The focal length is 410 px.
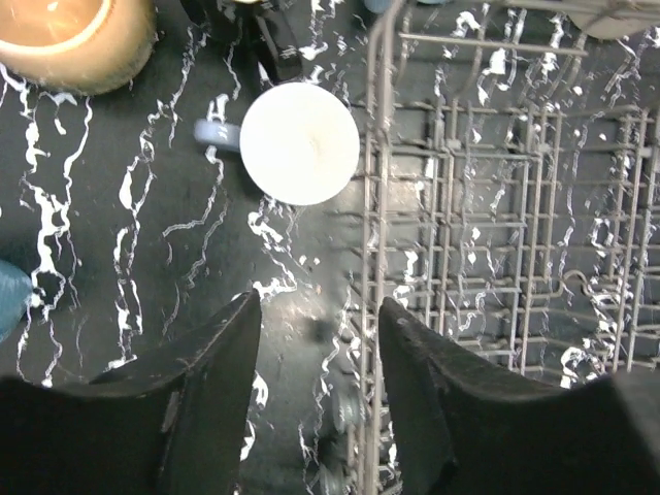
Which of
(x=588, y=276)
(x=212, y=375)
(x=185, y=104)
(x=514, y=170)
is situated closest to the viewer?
(x=212, y=375)

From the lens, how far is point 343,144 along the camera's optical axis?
0.239 m

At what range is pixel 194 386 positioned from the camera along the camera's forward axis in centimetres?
7.3

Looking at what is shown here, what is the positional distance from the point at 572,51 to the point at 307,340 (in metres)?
0.338

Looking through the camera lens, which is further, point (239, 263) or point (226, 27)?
point (239, 263)

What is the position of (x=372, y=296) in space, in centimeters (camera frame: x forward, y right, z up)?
(34.4, 4.3, -3.9)

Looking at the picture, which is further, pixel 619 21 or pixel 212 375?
pixel 619 21

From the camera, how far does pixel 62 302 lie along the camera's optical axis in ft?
1.018

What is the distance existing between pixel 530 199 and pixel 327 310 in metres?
0.206

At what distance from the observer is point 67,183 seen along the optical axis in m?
0.298

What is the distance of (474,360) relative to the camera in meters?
0.085

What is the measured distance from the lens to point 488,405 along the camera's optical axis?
0.046 m

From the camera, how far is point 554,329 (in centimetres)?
38.1

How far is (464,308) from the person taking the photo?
14.29 inches

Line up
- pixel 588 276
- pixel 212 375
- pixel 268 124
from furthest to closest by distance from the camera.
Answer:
pixel 588 276 > pixel 268 124 > pixel 212 375

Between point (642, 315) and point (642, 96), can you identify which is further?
point (642, 315)

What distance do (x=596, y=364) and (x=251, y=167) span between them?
387 millimetres

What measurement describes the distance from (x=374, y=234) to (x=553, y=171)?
0.172m

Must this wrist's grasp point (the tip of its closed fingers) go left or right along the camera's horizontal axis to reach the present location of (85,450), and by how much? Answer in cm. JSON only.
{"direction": "left", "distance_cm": 2.6}

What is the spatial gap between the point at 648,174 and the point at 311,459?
0.404m

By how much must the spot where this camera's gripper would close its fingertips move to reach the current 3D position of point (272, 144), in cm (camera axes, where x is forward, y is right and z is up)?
(8.3, -2.7, 7.9)

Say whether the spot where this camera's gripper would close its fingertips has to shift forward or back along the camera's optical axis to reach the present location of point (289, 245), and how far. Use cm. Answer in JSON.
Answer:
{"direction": "forward", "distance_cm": 18.1}

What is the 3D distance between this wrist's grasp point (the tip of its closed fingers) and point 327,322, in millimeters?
201

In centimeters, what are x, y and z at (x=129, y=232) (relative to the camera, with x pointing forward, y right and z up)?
(31.0, -14.9, 1.4)

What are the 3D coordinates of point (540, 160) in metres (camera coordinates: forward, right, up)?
(0.350, 0.191, 0.078)

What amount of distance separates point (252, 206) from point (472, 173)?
18.9 cm

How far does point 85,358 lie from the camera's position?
1.047 ft
